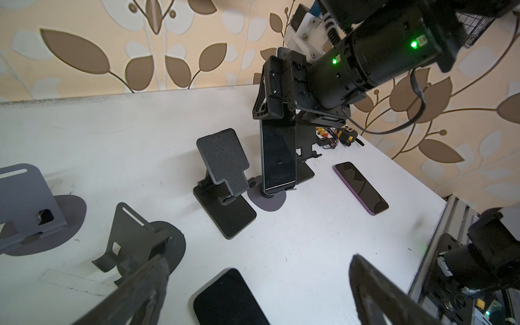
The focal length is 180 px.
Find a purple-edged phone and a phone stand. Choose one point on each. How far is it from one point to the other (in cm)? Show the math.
Purple-edged phone: pixel (374, 203), depth ≈ 44.1 cm
Phone stand: pixel (228, 169), depth ≈ 27.4 cm
Gap in the image plane ≈ 33.8 cm
Depth gap = 44.1 − 27.4 = 16.7 cm
Straight-line distance = √(gap in the image plane² + depth gap²) = √(33.8² + 16.7²) = 37.7 cm
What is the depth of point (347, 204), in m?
0.425
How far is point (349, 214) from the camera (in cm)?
40.5
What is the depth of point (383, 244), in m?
0.376
